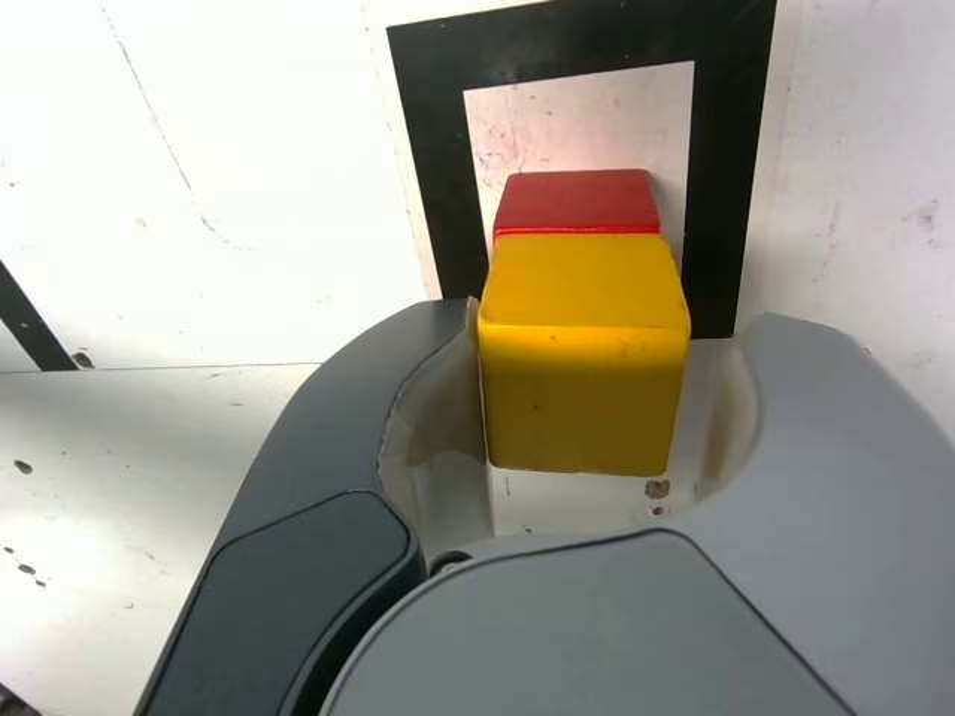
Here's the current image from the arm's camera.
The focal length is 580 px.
Query: Can you tell me if the yellow cube near column 584, row 360 is narrow enough for a gripper that opens to 0.09 metres?
Result: Yes
Query: To reach the yellow cube near column 584, row 360 in this image, which way should the red cube near column 578, row 202 go vertically?
Result: down
